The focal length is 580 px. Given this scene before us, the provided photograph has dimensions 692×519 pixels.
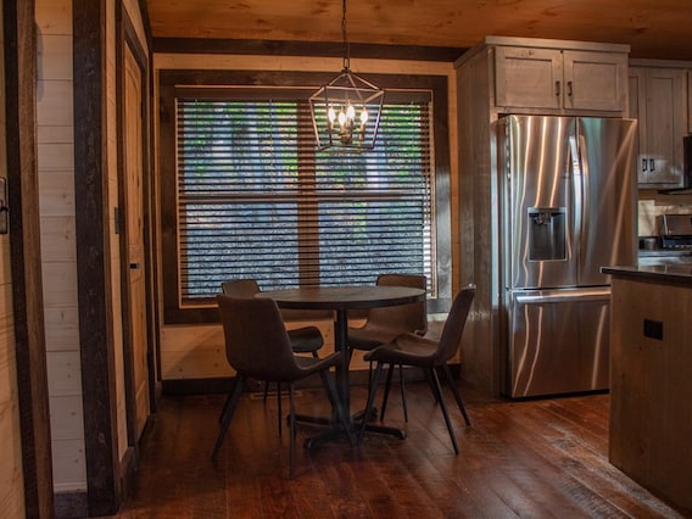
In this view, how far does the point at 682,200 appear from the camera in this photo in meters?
4.85

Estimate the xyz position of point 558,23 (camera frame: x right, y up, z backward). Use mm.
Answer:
(1444, 1601, -3962)

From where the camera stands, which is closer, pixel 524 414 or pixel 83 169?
pixel 83 169

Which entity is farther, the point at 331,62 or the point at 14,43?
the point at 331,62

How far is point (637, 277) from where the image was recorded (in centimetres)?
228

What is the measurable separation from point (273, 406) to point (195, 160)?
175cm

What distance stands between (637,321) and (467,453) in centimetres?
104

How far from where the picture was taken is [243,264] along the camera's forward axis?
4098 mm

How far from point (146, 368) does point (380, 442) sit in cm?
148

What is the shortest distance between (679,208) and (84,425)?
4.70 m

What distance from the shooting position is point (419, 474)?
2594mm

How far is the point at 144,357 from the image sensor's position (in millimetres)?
3427

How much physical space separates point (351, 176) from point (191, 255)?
125cm

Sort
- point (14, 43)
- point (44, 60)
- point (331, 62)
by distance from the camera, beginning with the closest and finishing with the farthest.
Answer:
point (14, 43), point (44, 60), point (331, 62)

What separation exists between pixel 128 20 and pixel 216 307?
192cm

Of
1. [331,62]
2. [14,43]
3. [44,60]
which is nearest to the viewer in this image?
[14,43]

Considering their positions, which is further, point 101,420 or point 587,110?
point 587,110

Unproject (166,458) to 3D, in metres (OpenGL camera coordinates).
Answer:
(-0.88, -0.97, -2.86)

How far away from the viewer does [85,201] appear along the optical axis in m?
2.15

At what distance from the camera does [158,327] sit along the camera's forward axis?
3.97 meters

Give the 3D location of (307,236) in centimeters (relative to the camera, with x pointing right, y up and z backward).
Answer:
(-27, 16, -417)

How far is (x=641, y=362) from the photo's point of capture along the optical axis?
90.3 inches

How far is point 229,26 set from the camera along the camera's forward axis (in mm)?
3849
